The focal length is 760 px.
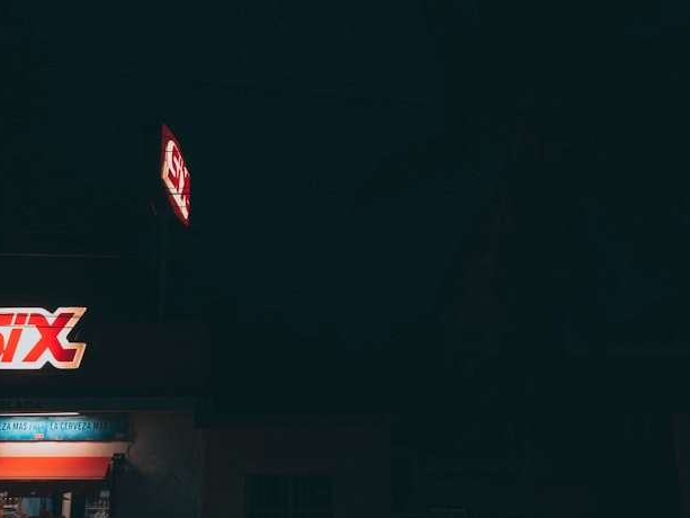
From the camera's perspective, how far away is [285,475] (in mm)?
12853

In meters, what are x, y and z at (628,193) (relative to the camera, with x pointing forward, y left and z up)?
(15.09, -5.38, 1.23)

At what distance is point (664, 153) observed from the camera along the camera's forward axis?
50.0 feet

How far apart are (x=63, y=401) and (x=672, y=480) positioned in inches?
471

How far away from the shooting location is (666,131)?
1527 cm

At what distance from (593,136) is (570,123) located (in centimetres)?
61

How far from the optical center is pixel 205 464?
12874mm

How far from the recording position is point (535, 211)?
47.4ft

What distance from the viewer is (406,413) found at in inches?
1007

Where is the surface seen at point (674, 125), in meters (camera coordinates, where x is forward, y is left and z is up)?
(15.22, -6.24, 2.51)

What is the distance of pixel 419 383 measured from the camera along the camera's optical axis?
28.7 m

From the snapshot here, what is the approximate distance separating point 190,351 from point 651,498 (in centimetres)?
960

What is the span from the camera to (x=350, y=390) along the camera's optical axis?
19298 millimetres

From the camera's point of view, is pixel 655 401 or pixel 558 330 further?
pixel 655 401

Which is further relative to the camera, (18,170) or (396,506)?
(18,170)

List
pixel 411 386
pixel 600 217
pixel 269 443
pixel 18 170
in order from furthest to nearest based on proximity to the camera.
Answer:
pixel 411 386
pixel 18 170
pixel 600 217
pixel 269 443

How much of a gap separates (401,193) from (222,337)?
4.72 metres

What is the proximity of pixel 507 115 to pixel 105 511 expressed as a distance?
11922 mm

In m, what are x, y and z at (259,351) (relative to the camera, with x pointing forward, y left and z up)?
(33.16, 3.77, -4.09)

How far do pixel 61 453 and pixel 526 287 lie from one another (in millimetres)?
8750

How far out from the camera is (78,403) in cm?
1258

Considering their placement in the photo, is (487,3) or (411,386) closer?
(487,3)

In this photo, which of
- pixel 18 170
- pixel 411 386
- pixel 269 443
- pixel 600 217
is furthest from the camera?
pixel 411 386
